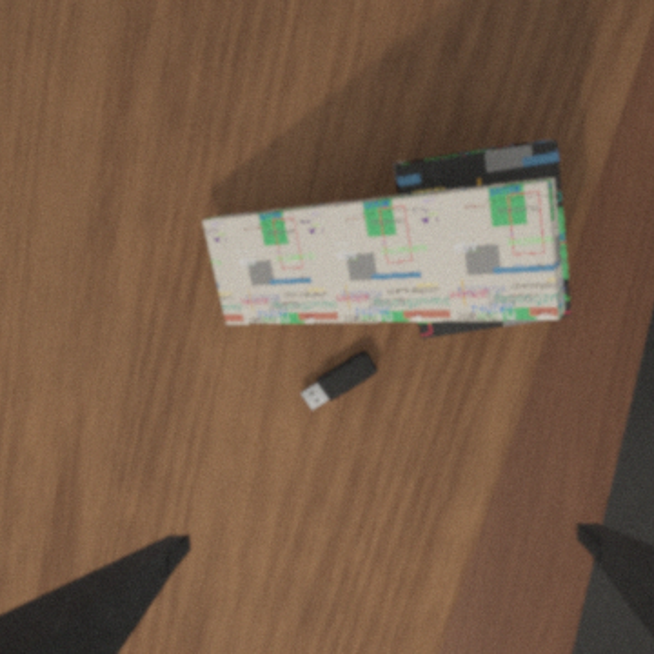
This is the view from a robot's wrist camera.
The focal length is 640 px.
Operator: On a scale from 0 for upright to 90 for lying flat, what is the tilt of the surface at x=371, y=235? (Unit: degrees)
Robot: 62 deg
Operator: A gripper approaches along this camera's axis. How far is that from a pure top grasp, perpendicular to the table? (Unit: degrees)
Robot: 16 deg
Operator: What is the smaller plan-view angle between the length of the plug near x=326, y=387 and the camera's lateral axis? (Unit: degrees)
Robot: 34 deg
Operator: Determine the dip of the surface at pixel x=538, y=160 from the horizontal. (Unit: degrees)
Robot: 0 deg
